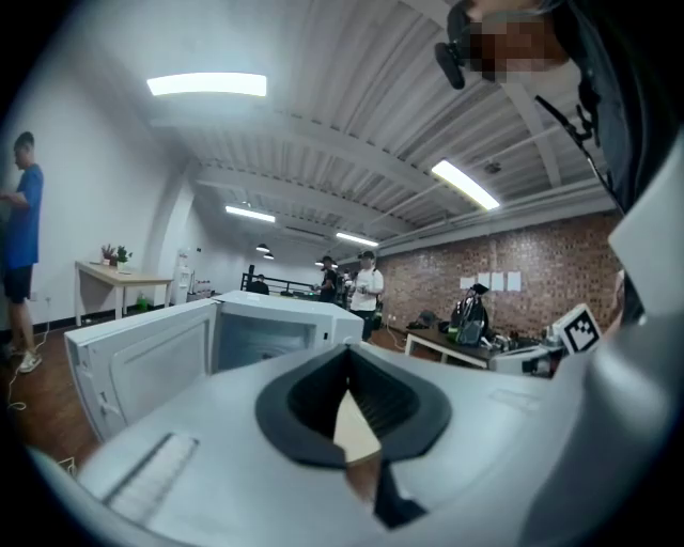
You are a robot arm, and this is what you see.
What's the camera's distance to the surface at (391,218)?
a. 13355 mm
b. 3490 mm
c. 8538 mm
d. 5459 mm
b. 3490 mm
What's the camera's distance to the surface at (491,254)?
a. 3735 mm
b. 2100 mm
b. 2100 mm
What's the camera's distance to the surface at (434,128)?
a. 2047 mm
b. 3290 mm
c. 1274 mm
c. 1274 mm
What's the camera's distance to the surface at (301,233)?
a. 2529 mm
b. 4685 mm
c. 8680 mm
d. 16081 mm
b. 4685 mm
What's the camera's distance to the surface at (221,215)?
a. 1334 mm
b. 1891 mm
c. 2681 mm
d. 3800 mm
d. 3800 mm
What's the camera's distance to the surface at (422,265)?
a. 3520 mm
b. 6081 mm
a. 3520 mm
